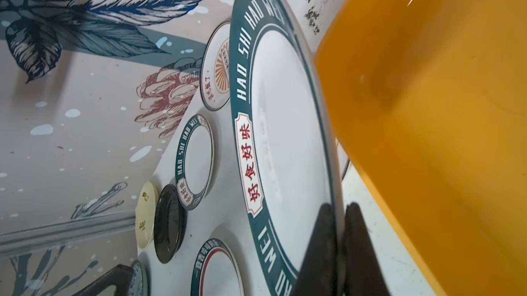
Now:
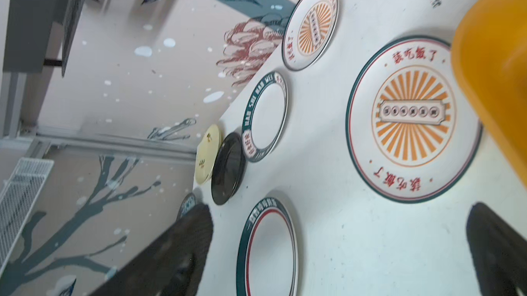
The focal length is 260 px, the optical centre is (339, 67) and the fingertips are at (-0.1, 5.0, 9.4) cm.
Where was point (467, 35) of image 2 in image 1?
[321, 59]
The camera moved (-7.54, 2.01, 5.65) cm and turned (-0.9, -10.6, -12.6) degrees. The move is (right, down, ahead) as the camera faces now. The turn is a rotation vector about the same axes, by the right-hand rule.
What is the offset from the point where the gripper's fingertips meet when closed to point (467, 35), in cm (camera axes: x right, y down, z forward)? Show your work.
Same point in image 1: (321, 59)
Lens distortion: small
Corrected for the turn = (321, 59) rotated by (0.9, 10.6, 12.6) degrees = (372, 56)
Disparity in x = 372 − 467 = -95 px
Pixels from centre = 372 − 339 = 33 px
Depth = (focal length × move right − pixels from centre × move ahead) / disparity = (260 × (-7.54) − 33 × 5.65) / (-95) = (-1960.4 − 186.45) / (-95) = -2146.85 / (-95) = 22.6 cm
Right of the camera = (x − centre x) × depth / focal length = (467 − 339) × 22.6 / 260 = 11.1 cm
Down from the camera = (y − centre y) × depth / focal length = (35 − 67) × 22.6 / 260 = -2.8 cm
From the fingertips = (right, down, depth) − fingertips = (11.1, -2.8, 22.6) − (-0.1, 5.0, 9.4) = (11.2, -7.8, 13.2) cm
Would closing now pinch that exact spot? no
